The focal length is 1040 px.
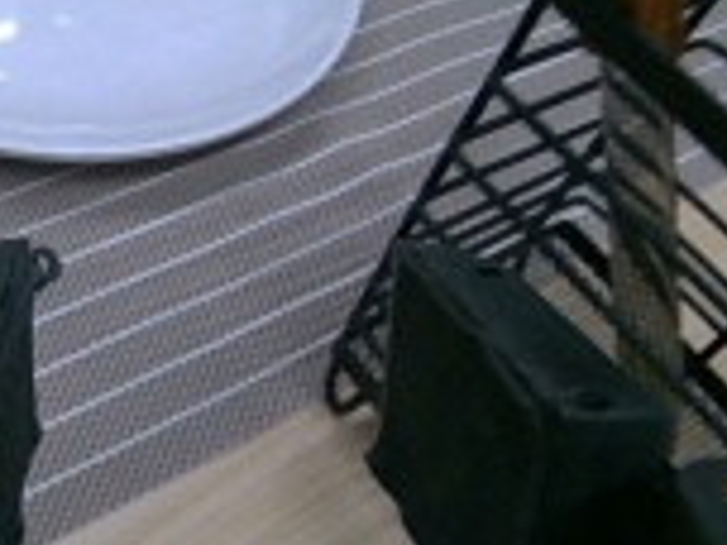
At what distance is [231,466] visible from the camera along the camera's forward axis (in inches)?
9.55

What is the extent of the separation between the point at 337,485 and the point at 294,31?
14.3 centimetres

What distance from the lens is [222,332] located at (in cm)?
26.3

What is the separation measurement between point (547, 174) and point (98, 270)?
0.130 meters

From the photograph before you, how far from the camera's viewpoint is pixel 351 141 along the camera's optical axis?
0.316 meters

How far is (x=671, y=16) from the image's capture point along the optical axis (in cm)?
16.1

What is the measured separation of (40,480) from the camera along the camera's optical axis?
0.732 feet

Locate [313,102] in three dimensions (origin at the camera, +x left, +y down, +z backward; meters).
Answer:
(0.016, -0.052, -0.321)

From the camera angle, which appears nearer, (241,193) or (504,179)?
(241,193)

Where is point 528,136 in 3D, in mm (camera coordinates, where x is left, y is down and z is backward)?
(-49, -42, -343)

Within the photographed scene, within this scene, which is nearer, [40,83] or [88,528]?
[88,528]

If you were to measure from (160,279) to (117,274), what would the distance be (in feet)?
0.037

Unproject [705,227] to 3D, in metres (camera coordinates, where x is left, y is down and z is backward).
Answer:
(-0.101, -0.014, -0.348)

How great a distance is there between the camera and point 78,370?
24.2 centimetres

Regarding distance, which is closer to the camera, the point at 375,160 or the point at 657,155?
the point at 657,155

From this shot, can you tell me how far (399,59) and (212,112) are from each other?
0.273ft

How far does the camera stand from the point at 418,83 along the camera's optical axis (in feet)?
1.118

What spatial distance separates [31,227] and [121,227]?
0.95 inches

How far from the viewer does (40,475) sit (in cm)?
22.4

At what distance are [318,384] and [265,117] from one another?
0.075 metres

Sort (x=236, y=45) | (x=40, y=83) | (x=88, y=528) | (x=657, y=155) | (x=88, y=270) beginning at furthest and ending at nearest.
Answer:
(x=236, y=45), (x=40, y=83), (x=88, y=270), (x=88, y=528), (x=657, y=155)

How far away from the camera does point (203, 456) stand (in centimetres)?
24.1

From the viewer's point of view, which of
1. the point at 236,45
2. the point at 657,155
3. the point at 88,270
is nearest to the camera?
the point at 657,155
